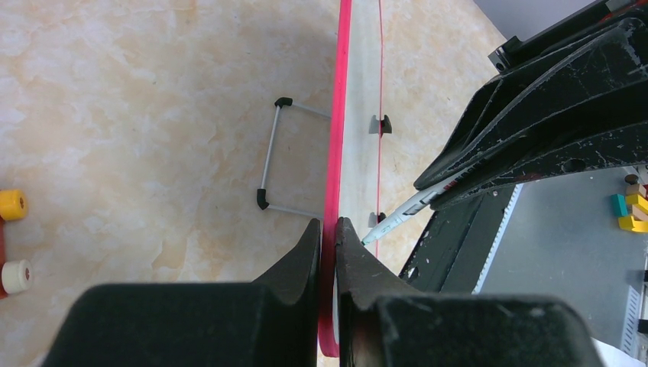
<question>What's the camera depth reading for point (556, 38)? [m] Answer in a sentence.</question>
<answer>Its depth is about 0.159 m.</answer>
<question>Which of the two, point (501, 98) or point (208, 242), is further from the camera? Answer in a sentence.</question>
<answer>The farther one is point (208, 242).</answer>
<question>depth of point (27, 26)
[m] Tell me briefly.</question>
<answer>Estimated at 0.345 m.</answer>
<question>How far would I have to move to get from point (584, 154) to point (501, 98) in a straight line? [m] Answer in a sentence.</question>
<answer>My estimate is 0.056 m.</answer>
